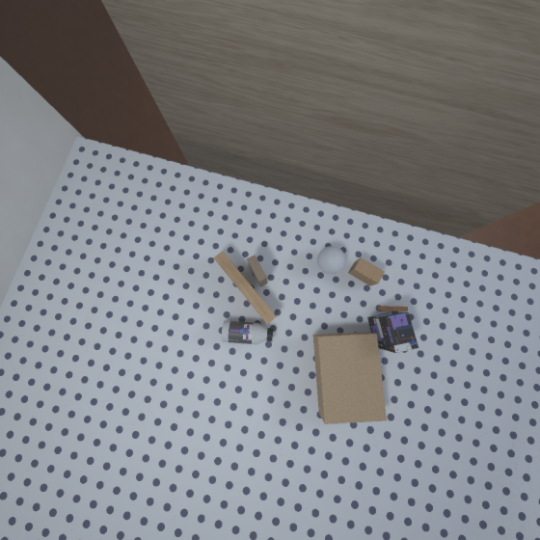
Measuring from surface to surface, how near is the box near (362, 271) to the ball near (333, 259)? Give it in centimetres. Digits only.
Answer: 2.1
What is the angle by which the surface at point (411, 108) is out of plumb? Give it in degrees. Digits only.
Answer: 0
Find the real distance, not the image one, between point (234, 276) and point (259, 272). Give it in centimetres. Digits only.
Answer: 6.6
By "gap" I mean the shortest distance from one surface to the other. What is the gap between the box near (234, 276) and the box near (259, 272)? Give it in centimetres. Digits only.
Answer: 1.7
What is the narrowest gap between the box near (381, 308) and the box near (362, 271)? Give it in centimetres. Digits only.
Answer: 5.1
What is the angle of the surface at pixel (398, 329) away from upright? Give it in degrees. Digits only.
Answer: 90
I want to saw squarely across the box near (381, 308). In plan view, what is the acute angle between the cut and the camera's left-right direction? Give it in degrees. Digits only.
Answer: 88
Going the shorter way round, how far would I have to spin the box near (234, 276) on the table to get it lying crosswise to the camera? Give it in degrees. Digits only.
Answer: 50
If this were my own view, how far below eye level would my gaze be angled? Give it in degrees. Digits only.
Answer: 80
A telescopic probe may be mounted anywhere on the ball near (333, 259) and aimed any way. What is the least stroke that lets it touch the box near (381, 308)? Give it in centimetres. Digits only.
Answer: 12.6
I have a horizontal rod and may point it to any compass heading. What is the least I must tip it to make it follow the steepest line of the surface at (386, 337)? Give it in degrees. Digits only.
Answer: 89
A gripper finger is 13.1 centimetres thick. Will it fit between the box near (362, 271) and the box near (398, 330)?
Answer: no
